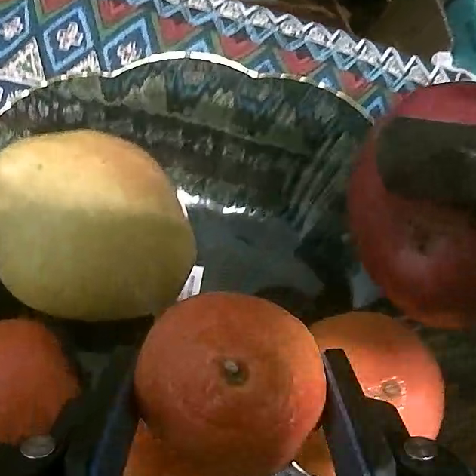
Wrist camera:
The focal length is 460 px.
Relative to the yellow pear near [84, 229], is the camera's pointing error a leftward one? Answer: No
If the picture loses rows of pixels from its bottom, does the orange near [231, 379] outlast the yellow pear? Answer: No
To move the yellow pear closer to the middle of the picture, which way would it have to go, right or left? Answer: Right
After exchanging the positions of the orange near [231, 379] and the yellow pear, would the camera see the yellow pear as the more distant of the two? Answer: No
